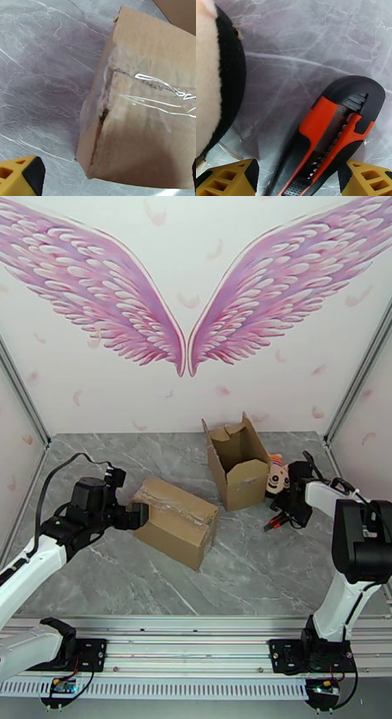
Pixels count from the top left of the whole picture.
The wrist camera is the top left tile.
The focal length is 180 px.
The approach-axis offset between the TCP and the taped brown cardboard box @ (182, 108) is 39 mm.
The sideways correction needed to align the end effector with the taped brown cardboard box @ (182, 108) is 43 mm right.
